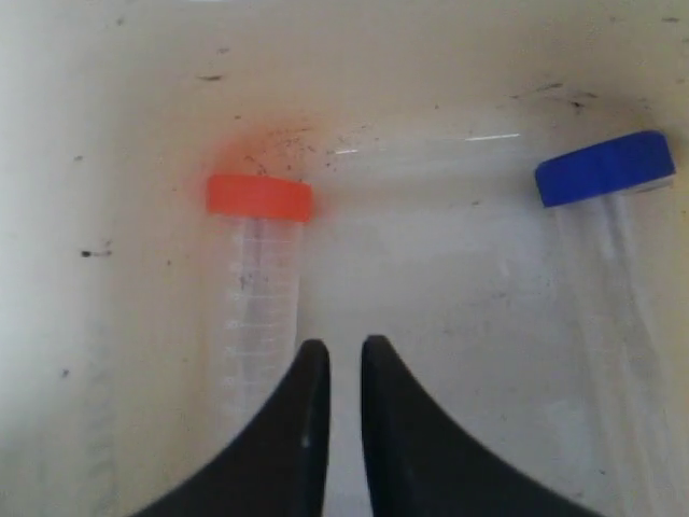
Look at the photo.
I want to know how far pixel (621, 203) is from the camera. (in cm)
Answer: Maybe 16 centimeters.
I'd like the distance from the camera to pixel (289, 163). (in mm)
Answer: 188 millimeters from the camera.
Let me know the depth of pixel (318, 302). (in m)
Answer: Pixel (318, 302) sits about 0.18 meters away.
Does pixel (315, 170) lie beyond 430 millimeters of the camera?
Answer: No.
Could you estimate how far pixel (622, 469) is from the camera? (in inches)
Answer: Pixel (622, 469) sits about 6 inches away.
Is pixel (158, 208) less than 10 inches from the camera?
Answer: Yes.
